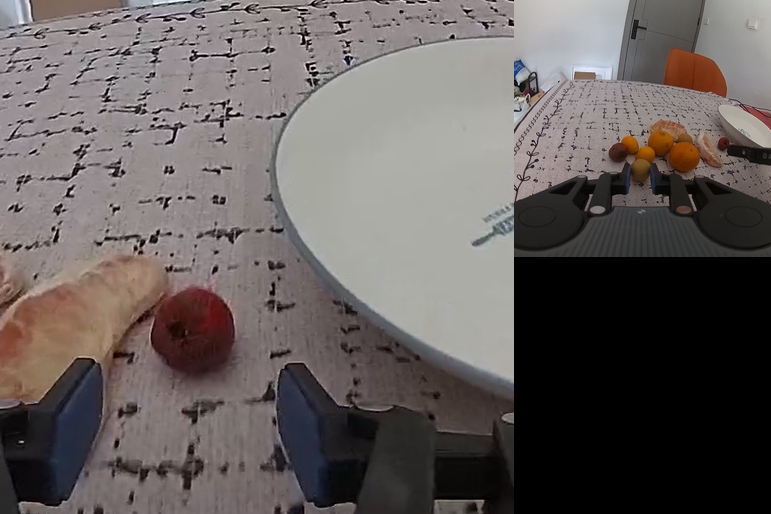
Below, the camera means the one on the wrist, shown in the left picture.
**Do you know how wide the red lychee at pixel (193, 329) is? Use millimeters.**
About 24mm, judging by the image.

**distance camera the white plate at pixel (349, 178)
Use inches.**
Around 8.9in.

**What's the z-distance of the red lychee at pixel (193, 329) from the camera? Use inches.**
7.3in, roughly.

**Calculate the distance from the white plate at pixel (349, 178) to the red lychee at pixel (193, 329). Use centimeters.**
It comes to 8.1cm.

